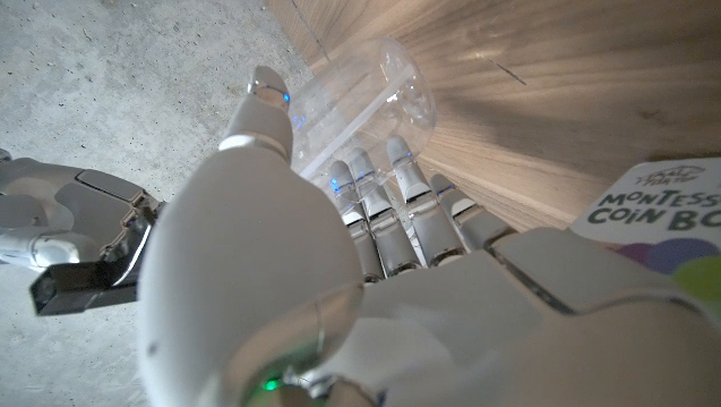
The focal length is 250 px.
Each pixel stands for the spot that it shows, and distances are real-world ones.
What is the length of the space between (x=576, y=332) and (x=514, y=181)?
0.678 ft

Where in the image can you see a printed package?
(660,221)

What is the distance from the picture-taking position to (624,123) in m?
0.125

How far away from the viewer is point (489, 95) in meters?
0.188

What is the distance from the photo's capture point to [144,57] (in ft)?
1.817

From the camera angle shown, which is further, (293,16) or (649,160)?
(293,16)

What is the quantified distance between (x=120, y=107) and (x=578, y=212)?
32.68 inches

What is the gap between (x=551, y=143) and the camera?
169 mm

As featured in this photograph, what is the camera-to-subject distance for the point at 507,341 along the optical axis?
0.053 meters

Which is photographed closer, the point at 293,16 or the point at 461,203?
the point at 461,203

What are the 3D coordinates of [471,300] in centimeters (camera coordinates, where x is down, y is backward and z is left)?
(2.1, -6.0, -2.6)

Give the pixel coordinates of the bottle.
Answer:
(366, 95)

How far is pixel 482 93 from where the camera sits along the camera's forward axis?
0.192 meters

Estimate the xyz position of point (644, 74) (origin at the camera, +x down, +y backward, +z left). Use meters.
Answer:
(-0.048, -0.107, -0.116)

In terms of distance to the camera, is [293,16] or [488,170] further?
[293,16]

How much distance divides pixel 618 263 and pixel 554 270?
1.4 centimetres

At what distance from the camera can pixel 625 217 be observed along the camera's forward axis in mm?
110

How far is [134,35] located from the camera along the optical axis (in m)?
0.538

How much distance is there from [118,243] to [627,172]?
35.1 cm
